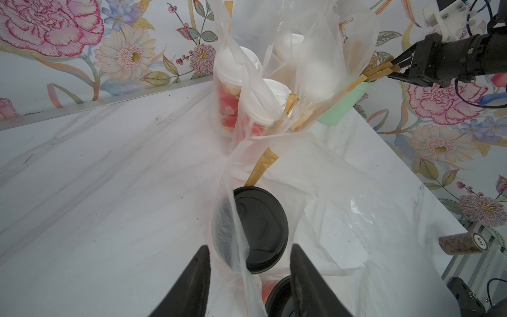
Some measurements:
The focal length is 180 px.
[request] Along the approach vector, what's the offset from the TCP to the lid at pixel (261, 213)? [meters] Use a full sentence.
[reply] Measured along the approach axis, the fingertips are short of the lid at pixel (261, 213) by 0.093 meters.
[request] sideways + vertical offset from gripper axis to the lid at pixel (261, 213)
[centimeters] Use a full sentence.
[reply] Aligning the claw with the lid at pixel (261, 213) in the gripper's frame takes 1.2 centimeters to the right and 6.2 centimeters down.
